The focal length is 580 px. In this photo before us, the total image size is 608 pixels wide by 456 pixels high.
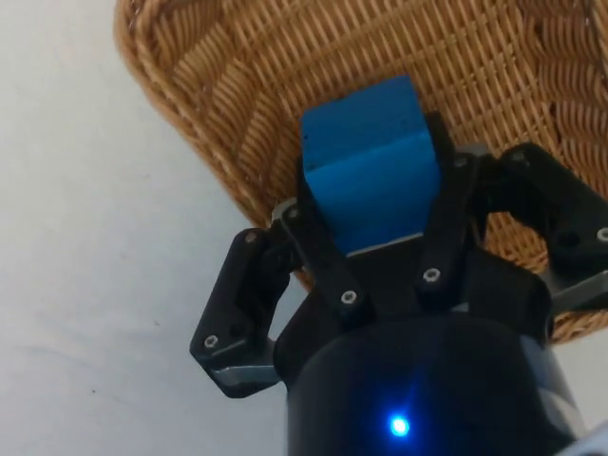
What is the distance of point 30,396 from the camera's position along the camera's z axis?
51.2cm

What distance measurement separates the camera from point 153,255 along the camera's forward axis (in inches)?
15.76

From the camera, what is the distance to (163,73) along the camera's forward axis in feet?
0.808

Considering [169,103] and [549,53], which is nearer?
[169,103]

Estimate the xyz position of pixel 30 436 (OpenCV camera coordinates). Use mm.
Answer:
(-262, 189, 556)

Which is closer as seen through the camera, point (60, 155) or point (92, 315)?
point (60, 155)

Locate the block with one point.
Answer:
(370, 163)

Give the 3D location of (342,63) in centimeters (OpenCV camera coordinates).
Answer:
(1.9, -8.9, 29.6)

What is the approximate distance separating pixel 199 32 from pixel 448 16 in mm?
120

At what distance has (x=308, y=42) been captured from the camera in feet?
0.953

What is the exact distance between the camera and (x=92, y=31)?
0.986ft

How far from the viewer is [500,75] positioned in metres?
0.301

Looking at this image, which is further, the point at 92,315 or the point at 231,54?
the point at 92,315

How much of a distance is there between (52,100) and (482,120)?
0.781 ft

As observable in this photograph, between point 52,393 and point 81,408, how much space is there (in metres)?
0.030

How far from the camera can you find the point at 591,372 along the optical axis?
0.474m

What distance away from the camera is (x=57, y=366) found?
0.483 metres

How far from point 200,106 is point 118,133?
9.5 cm
